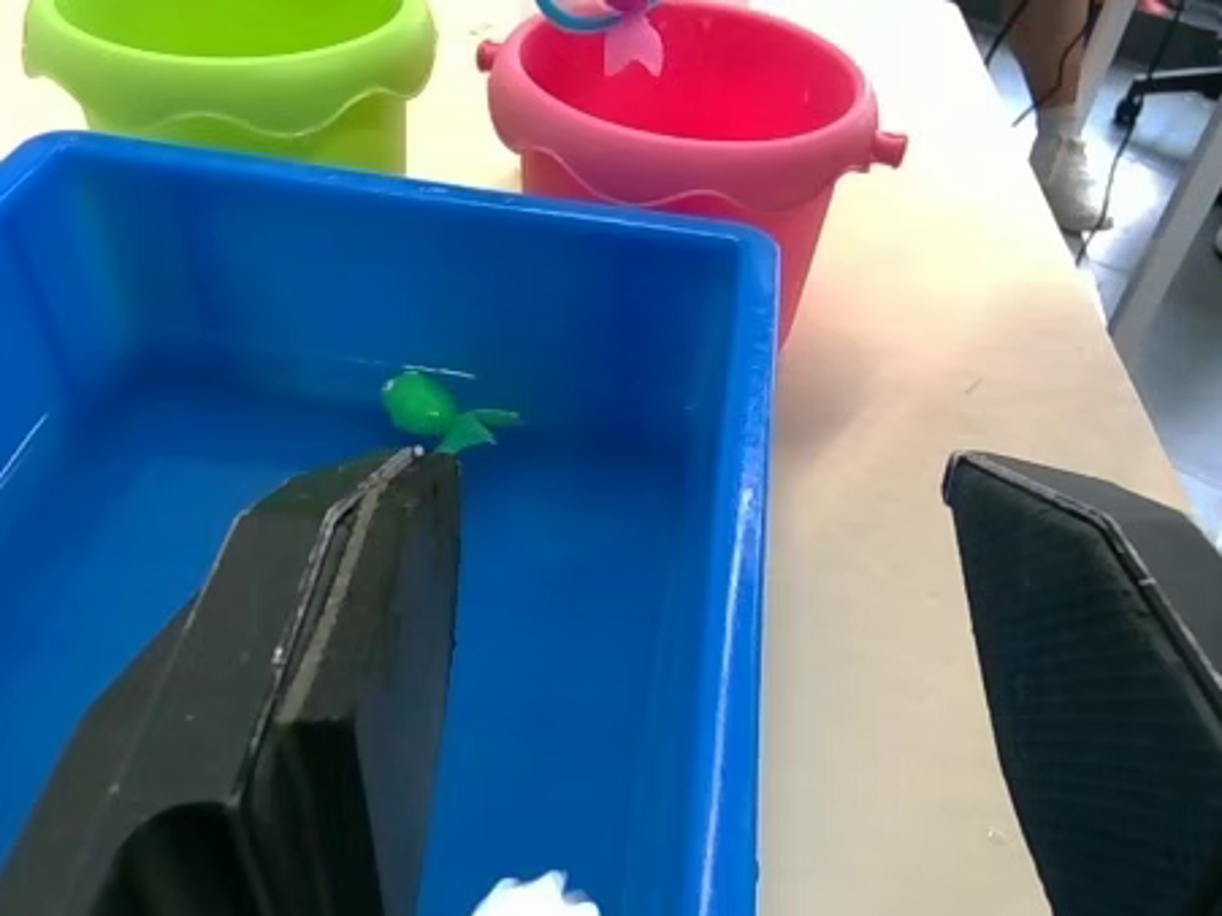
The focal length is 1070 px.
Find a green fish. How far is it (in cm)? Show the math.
Position in the image: (418, 405)
Edge pixels: (383, 392), (495, 440)
Span in the image = sqrt((495 - 383)^2 + (440 - 392)^2) = 122 px
True span ≈ 3.3 cm
Distance = focal length * true span / span in the image = 1070 * 3.3 / 122 = 28.9 cm
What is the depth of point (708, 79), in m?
0.360
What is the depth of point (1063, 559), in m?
0.075
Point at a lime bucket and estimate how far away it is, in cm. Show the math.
Position in the image: (293, 69)
Edge pixels: (27, 7), (429, 65)
Span in the image = sqrt((429 - 27)^2 + (65 - 7)^2) = 406 px
True span ≈ 11.1 cm
Distance = focal length * true span / span in the image = 1070 * 11.1 / 406 = 29.3 cm
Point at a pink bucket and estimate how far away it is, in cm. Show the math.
Position in the image: (757, 115)
Edge pixels: (524, 26), (828, 204)
Span in the image = sqrt((828 - 524)^2 + (204 - 26)^2) = 352 px
True span ≈ 10.8 cm
Distance = focal length * true span / span in the image = 1070 * 10.8 / 352 = 32.8 cm
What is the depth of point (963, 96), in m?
0.571
